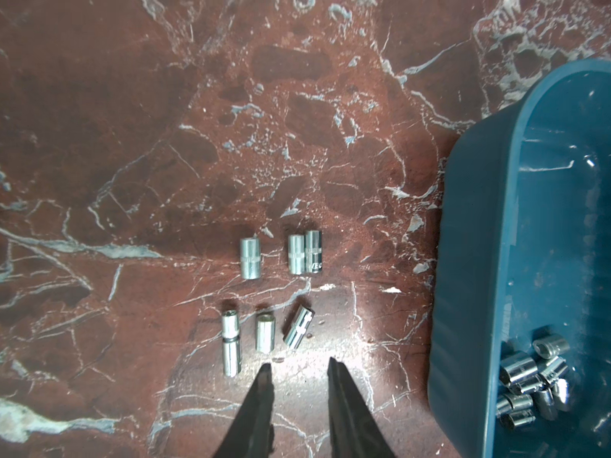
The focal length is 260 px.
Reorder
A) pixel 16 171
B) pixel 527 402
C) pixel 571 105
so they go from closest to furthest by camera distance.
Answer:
1. pixel 16 171
2. pixel 571 105
3. pixel 527 402

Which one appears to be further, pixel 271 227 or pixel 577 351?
pixel 577 351

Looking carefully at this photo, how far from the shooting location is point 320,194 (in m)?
0.18

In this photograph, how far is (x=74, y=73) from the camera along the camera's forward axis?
14.6 centimetres

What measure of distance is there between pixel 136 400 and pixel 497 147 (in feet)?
0.83

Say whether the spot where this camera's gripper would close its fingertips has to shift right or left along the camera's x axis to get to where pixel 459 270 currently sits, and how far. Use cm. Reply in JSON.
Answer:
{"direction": "right", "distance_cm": 9.7}

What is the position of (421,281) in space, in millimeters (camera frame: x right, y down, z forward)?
(88, 37, 195)

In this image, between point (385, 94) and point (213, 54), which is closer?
point (213, 54)

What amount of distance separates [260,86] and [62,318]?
180mm

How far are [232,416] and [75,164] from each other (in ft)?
0.59

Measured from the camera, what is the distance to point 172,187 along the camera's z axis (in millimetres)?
159

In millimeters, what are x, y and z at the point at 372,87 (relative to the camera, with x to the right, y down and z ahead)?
(47, -93, 180)

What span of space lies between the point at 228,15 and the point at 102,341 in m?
0.20

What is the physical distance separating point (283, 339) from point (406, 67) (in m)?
0.20

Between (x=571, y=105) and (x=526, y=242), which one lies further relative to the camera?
(x=526, y=242)

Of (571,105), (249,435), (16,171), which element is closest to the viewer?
(249,435)

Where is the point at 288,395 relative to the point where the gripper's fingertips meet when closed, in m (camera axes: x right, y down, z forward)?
(-0.011, 0.059, 0.085)

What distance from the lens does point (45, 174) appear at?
0.15 m

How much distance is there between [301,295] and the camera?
0.585ft

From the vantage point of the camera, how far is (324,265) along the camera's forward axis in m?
0.18

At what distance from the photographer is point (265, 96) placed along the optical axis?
0.17 m

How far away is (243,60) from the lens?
163 millimetres

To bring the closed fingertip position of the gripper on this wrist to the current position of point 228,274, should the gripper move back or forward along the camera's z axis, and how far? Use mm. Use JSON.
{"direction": "forward", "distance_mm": 73}

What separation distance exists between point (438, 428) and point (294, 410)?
0.388 ft

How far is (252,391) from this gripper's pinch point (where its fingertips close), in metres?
0.02

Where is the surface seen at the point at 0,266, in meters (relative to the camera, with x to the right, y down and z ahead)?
(-0.175, 0.020, 0.145)

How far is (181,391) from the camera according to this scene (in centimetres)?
16.7
